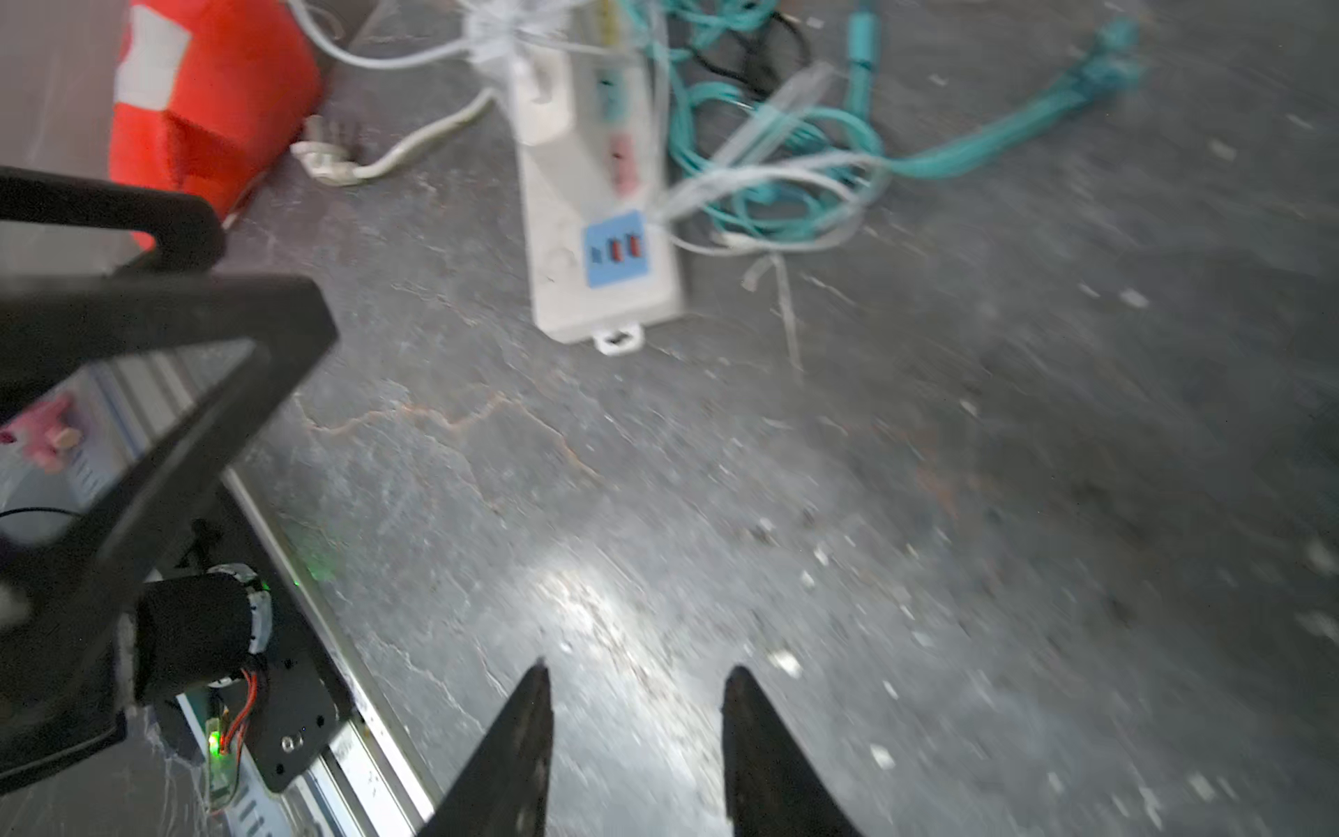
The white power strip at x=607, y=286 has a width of 3.1 inches.
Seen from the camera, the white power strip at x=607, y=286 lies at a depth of 9.5 inches.
